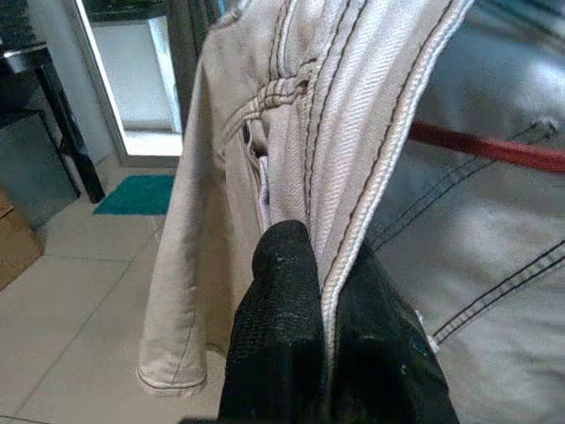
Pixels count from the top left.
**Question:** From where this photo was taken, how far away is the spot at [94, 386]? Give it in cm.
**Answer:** 89.8 centimeters

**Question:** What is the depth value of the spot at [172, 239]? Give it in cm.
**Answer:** 30.7 centimeters

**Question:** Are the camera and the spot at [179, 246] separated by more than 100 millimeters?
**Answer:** yes

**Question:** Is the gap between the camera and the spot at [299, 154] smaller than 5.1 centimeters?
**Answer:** no

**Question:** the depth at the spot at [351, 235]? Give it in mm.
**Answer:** 66 millimeters

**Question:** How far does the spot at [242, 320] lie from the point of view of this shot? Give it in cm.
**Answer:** 6.3 centimeters

